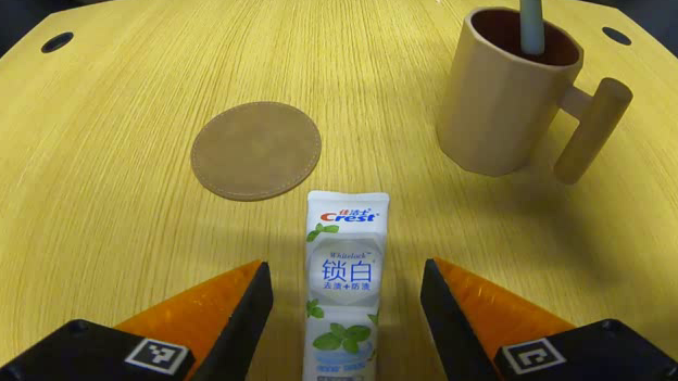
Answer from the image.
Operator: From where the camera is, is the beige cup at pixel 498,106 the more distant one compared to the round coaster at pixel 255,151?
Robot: no
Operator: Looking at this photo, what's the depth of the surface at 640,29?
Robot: 0.350m
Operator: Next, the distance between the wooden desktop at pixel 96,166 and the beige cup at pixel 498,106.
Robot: 0.272m
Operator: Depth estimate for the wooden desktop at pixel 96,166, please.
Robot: 0.213m
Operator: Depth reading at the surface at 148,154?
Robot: 0.221m
